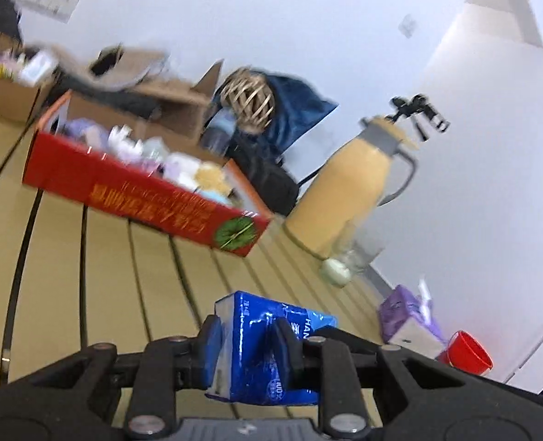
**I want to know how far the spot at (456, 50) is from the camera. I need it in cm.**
232.8

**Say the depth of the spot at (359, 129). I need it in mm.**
1495

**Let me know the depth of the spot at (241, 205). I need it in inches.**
21.9

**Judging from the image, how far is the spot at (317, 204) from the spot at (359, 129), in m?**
0.947

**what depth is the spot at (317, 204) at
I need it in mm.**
686

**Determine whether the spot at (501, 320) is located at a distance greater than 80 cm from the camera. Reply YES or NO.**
YES

